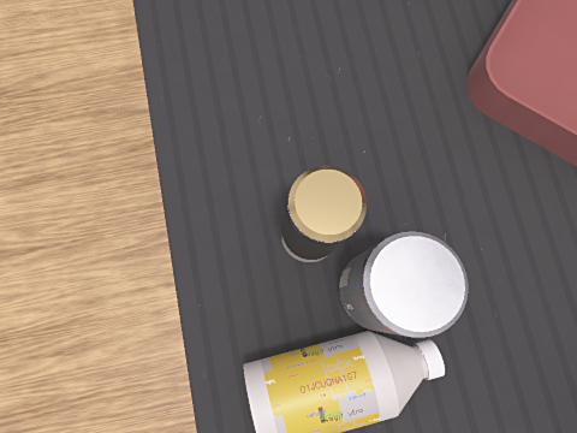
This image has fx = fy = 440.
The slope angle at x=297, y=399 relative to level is 5°.
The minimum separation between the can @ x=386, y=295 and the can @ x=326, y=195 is 19 millimetres.
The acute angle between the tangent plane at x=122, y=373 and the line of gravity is 90°.
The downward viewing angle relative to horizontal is 77°.
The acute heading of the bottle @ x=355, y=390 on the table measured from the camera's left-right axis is 15°.
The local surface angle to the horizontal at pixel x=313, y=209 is 0°.
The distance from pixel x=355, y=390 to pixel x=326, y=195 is 151 millimetres.
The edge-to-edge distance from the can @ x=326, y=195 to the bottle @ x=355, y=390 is 70 millimetres.
